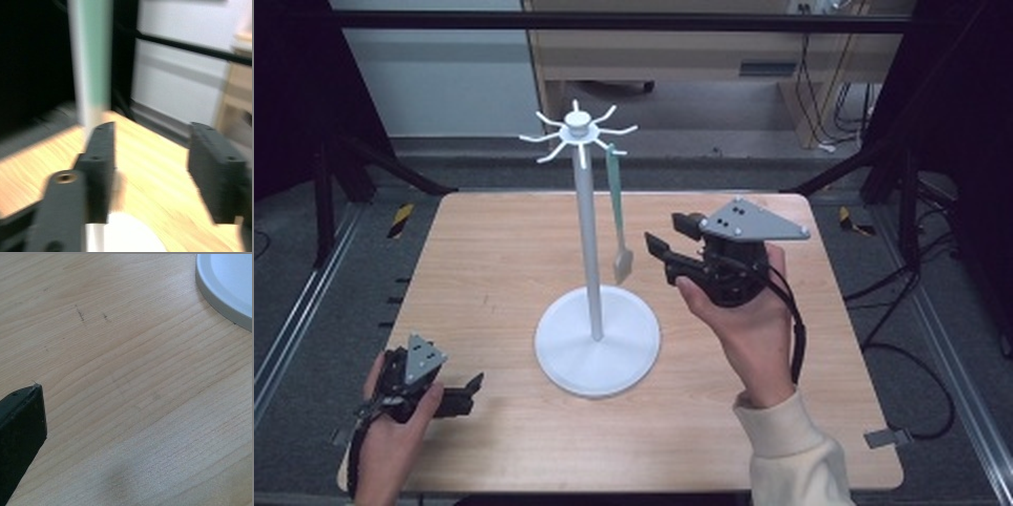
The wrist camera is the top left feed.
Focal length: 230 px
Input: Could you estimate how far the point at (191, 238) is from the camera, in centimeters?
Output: About 39 cm.
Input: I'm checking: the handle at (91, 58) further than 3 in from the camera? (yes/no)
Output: Yes.
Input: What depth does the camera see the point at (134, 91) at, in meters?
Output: About 1.92 m.
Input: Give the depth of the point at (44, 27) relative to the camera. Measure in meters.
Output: About 1.42 m.
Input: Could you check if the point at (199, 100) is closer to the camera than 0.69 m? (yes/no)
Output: No.
